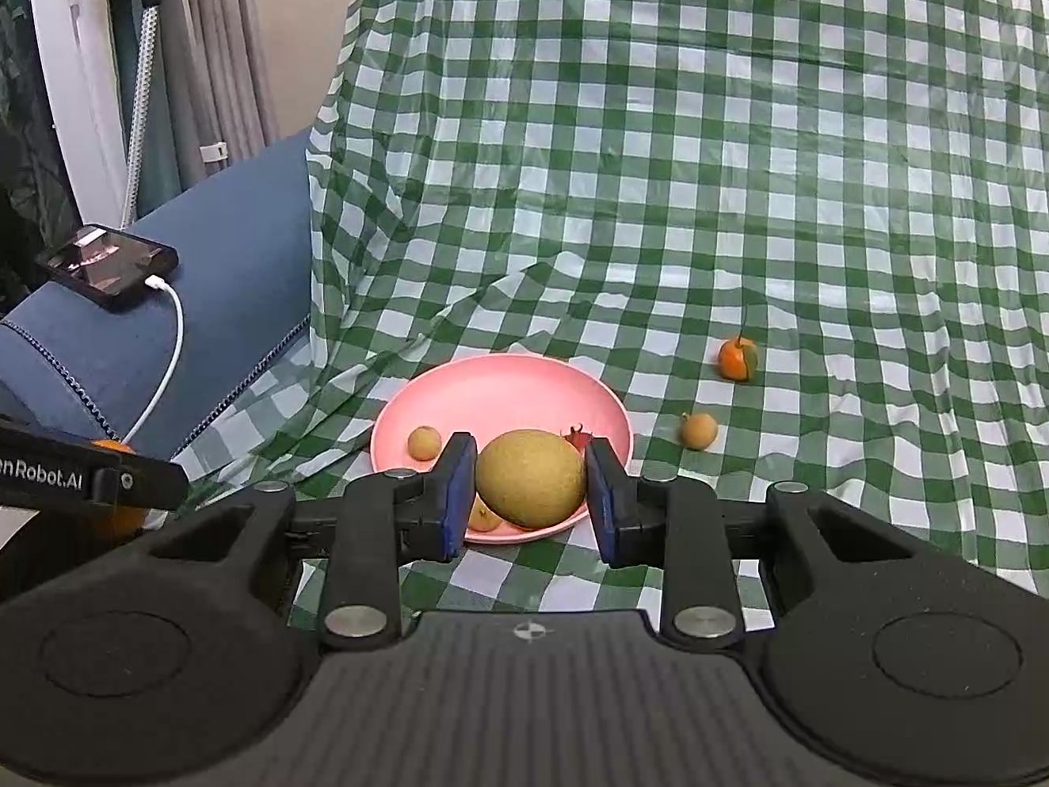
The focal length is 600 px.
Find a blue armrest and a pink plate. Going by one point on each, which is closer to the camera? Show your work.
Blue armrest: at (69, 364), depth ≈ 32.0 cm
Pink plate: at (496, 393), depth ≈ 50.0 cm
Depths: 32.0 < 50.0
Closer to the camera: blue armrest
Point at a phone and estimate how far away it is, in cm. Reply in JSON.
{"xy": [104, 264], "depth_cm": 38.7}
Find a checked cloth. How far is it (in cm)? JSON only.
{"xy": [610, 143], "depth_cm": 70.5}
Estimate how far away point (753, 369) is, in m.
0.504
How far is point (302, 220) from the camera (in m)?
0.549
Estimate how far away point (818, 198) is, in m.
0.645
